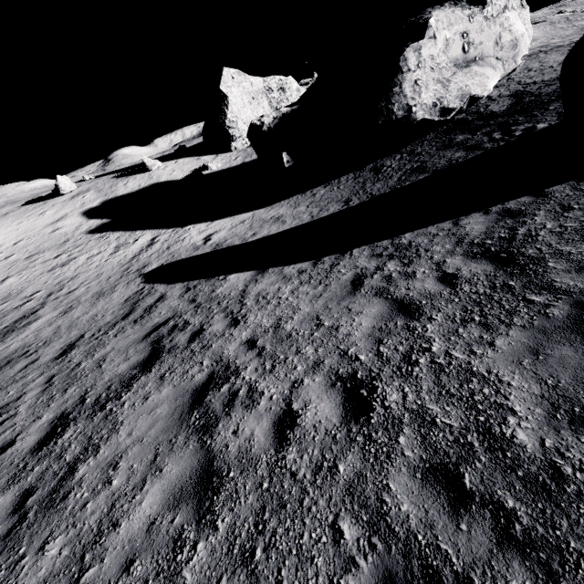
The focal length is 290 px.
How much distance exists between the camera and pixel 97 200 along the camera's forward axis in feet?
92.8

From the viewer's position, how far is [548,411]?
9.53ft

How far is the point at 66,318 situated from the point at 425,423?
13.2m

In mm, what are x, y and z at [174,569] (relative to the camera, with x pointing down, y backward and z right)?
(2734, -2873, -1154)

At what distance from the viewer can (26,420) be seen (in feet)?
20.6

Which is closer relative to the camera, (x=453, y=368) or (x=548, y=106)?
(x=453, y=368)

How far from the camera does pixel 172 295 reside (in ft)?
34.4

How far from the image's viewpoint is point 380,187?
13398mm

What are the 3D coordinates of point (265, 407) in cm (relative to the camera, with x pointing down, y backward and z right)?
(173, -438, -40)

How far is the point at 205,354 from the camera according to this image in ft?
20.7

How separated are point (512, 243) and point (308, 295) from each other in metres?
4.37

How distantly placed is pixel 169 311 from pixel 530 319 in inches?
351

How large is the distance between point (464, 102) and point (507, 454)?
61.7ft

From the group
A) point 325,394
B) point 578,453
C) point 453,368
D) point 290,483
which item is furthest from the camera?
point 325,394

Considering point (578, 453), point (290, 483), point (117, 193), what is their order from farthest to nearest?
point (117, 193) → point (290, 483) → point (578, 453)

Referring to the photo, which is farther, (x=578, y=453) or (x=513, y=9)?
(x=513, y=9)

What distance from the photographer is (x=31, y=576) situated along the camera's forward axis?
3289 millimetres

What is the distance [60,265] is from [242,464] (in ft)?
66.1

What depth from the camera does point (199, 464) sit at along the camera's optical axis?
386 centimetres

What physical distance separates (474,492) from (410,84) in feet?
62.0

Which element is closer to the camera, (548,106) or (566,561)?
(566,561)

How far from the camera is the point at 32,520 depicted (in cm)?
396

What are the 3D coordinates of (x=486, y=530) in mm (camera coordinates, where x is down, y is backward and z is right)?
(1877, -2297, 1532)
